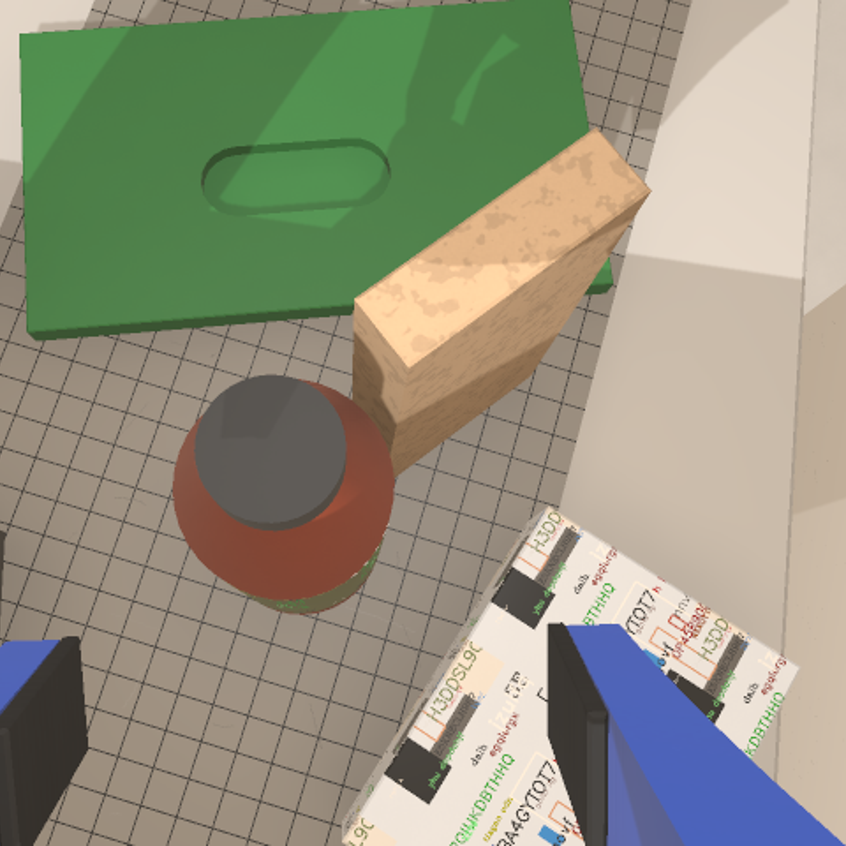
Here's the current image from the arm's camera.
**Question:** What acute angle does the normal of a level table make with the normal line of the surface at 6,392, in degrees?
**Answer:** roughly 0 degrees

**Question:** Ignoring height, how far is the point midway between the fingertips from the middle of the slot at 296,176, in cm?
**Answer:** roughly 17.1cm

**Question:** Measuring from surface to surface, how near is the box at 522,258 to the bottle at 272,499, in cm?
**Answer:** roughly 0.5cm

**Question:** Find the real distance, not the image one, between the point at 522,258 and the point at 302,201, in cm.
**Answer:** roughly 17.4cm

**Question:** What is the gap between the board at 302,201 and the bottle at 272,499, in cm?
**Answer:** roughly 5.0cm

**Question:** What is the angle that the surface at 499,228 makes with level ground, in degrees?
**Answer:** roughly 0 degrees

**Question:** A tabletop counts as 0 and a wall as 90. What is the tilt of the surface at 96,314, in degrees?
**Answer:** roughly 0 degrees

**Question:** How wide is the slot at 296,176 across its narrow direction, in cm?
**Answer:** roughly 2.7cm

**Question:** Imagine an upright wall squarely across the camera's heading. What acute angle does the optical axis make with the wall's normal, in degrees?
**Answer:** roughly 77 degrees

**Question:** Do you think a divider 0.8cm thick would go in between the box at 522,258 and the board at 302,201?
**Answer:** yes

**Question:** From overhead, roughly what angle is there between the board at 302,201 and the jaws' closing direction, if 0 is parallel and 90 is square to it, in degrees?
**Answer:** roughly 4 degrees

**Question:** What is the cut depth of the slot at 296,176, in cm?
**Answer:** roughly 0.6cm

